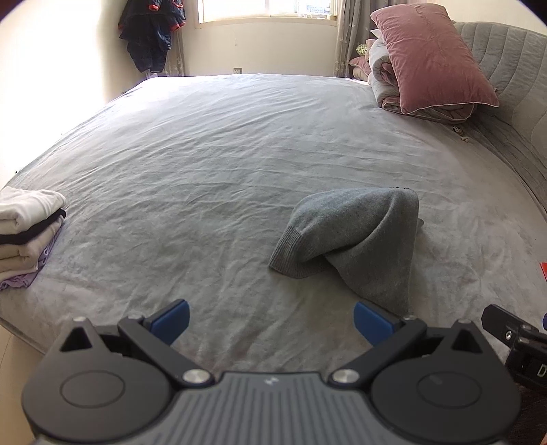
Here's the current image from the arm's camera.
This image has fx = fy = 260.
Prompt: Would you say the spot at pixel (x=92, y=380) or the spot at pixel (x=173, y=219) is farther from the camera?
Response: spot at pixel (x=173, y=219)

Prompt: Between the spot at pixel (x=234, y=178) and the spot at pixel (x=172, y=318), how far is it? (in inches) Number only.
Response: 16.6

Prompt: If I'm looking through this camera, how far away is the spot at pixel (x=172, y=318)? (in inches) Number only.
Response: 4.4

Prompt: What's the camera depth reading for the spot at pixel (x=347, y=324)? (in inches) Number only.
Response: 11.2

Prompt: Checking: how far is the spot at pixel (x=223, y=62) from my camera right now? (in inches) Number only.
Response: 82.0

